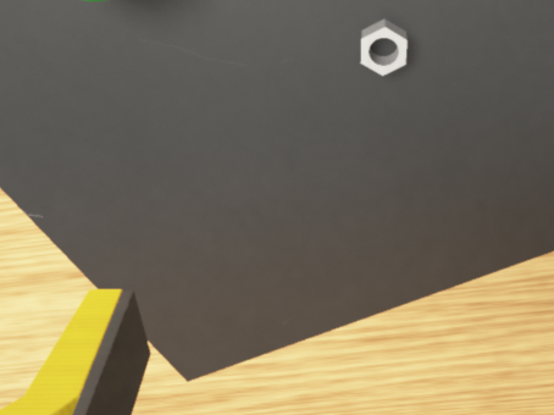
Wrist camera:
What is the Euclidean distance from the gripper fingertips to the nut at (x=383, y=61) in millimeters? A rough figure will do.
151
which way to nudge the arm for point (x=51, y=77), left or right
left
If the end effector travels 100 mm straight along where it's pointed, does it stop short of point (x=51, y=77)?
Yes
